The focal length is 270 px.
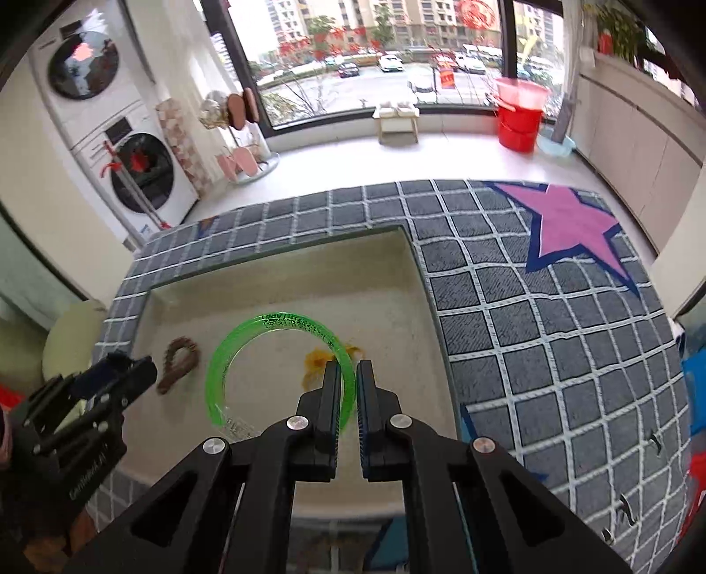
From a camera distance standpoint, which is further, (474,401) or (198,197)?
(198,197)

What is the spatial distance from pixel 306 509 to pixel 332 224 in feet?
0.870

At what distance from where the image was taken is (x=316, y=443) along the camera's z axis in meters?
0.069

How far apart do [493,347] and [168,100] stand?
1.964 metres

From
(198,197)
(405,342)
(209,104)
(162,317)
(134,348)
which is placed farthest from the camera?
(198,197)

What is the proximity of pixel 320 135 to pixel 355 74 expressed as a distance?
1.701 ft

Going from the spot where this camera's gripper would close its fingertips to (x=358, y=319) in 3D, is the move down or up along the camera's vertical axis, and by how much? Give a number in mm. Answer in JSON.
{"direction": "up", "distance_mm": 22}

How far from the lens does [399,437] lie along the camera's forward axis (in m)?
0.070

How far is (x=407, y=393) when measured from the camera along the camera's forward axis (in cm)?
17.8

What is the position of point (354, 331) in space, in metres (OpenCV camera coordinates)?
(0.007, 0.024, 0.213)

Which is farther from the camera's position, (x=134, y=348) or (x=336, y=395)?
(x=134, y=348)

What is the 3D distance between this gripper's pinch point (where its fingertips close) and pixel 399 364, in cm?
7.3

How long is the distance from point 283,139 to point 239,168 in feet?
1.329

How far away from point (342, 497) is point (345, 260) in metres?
0.191

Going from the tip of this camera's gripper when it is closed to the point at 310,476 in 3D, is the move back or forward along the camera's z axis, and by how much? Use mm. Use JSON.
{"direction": "back", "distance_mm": 68}

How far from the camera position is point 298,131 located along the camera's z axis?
63.64 inches

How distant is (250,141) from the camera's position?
154.0cm

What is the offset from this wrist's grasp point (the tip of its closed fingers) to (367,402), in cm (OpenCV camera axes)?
(0.6, -0.3, -4.4)

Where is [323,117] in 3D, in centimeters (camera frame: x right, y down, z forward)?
(-15.4, -125.2, 154.1)

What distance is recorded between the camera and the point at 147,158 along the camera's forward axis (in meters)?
1.093

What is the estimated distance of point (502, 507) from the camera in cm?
3.9

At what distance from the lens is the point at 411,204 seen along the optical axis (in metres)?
0.286

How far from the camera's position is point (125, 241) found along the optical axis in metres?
1.044

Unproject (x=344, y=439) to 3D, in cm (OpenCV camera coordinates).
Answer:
(-0.1, 9.4, 16.7)

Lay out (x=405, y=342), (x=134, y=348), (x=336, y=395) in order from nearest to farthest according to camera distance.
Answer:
(x=336, y=395) < (x=405, y=342) < (x=134, y=348)

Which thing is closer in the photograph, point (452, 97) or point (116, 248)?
point (116, 248)

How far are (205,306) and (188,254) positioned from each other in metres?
0.122
